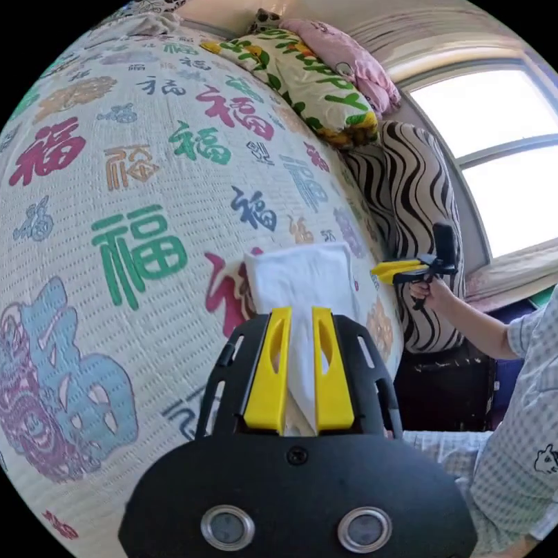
- camera depth of point <421, 294>: 0.373 metres
- measured depth of point <377, 201>: 0.773 metres
- estimated depth of point <193, 272>: 0.194 metres
- point <286, 142> depth from viewpoint: 0.439 metres
- distance from camera to point <153, 217>: 0.180 metres
- point <403, 239> distance from lens: 0.614 metres
- point <272, 142> distance to camera: 0.387 metres
